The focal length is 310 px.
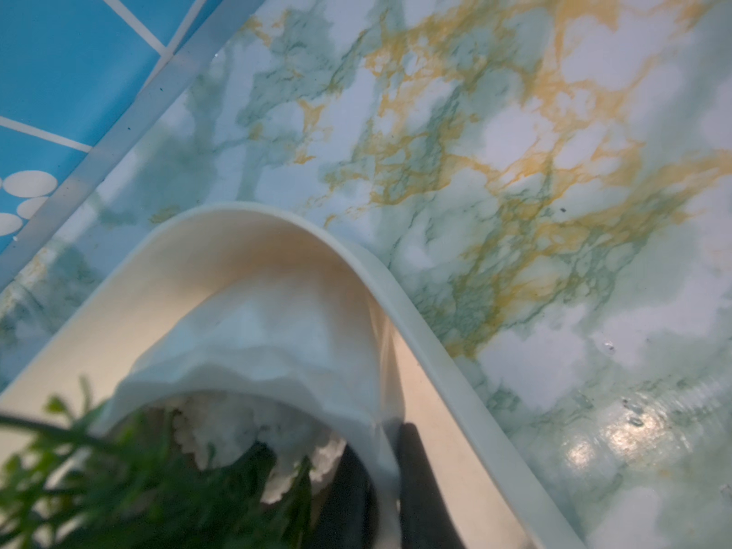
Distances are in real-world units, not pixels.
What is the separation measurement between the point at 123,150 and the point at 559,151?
23.8 cm

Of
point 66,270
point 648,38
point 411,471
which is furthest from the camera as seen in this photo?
point 66,270

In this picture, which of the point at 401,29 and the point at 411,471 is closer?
the point at 411,471

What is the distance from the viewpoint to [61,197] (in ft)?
0.64

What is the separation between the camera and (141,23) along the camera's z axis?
0.584ft

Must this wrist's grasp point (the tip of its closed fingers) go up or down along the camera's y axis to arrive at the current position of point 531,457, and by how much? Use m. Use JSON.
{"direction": "down", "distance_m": 0.035}

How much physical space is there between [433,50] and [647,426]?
0.633ft

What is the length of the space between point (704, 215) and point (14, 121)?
36.3cm

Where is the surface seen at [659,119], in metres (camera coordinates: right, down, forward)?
(0.129, -0.063, 0.130)

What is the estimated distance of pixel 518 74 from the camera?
139mm

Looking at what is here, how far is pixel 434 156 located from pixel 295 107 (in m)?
0.08

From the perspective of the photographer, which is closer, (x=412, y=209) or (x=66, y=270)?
(x=412, y=209)

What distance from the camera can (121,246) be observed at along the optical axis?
7.36 inches

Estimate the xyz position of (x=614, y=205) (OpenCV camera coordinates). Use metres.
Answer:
(0.112, -0.029, 0.136)

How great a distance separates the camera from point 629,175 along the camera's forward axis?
0.13 metres

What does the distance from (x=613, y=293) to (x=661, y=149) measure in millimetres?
62

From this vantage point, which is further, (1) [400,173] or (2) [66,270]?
(2) [66,270]

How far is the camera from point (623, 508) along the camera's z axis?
0.476 ft

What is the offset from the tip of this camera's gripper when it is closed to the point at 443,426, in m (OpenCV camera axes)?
(0.037, 0.023, 0.059)

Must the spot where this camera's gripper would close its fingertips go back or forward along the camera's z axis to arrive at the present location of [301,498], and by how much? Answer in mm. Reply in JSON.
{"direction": "back", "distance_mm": 26}

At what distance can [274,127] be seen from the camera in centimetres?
16.3

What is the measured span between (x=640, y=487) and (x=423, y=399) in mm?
105

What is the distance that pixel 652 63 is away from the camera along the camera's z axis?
0.13 metres

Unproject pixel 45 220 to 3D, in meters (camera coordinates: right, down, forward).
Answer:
(-0.203, -0.032, 0.198)

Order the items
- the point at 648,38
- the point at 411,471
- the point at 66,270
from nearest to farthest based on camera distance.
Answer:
1. the point at 411,471
2. the point at 648,38
3. the point at 66,270

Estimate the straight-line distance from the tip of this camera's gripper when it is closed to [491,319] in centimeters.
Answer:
8.4

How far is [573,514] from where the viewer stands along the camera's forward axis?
0.15 meters
